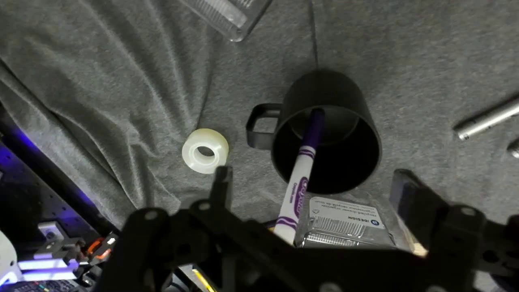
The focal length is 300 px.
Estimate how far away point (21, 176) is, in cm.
42.5
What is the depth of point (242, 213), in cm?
42.2
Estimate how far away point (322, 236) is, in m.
0.325
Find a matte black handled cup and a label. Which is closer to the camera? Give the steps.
Matte black handled cup: at (348, 154), depth ≈ 27.9 cm
Label: at (327, 208), depth ≈ 35.5 cm
Compare the depths: 27.9 < 35.5
Closer: matte black handled cup
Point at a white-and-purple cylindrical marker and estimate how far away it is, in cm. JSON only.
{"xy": [285, 227], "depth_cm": 21.5}
